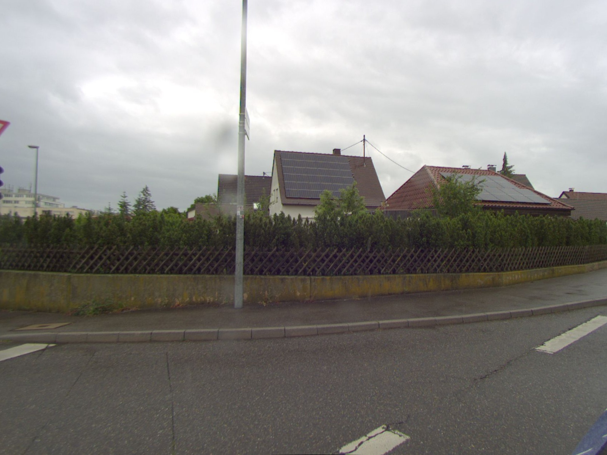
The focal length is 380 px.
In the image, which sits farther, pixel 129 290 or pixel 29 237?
pixel 29 237

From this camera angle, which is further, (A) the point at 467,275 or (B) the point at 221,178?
(B) the point at 221,178

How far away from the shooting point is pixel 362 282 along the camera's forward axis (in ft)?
26.5

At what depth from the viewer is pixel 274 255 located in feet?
26.6

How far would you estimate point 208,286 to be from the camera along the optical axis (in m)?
7.83

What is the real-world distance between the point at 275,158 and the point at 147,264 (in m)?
26.7

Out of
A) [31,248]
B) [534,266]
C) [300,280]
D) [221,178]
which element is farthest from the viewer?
[221,178]

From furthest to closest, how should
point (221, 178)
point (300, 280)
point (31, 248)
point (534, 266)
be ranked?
1. point (221, 178)
2. point (534, 266)
3. point (31, 248)
4. point (300, 280)

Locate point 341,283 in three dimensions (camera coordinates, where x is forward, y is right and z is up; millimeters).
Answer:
(7932, 805, -1130)

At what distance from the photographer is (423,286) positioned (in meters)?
8.48

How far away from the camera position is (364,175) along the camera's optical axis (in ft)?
112

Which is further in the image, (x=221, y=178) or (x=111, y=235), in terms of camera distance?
(x=221, y=178)

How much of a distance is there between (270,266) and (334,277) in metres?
1.37

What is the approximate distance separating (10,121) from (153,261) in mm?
4574

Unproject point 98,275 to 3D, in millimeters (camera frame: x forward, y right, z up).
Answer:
(7938, -4227, -954)

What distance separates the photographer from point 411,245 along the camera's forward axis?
878cm

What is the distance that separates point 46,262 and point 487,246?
34.2 feet

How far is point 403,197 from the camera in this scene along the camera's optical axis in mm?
22473

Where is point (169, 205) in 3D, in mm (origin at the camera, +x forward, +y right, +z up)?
(39990, -13998, 2235)

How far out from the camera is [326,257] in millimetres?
7917

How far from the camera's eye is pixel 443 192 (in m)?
14.3

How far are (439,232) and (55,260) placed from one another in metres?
8.46

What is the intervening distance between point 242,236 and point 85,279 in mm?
3294
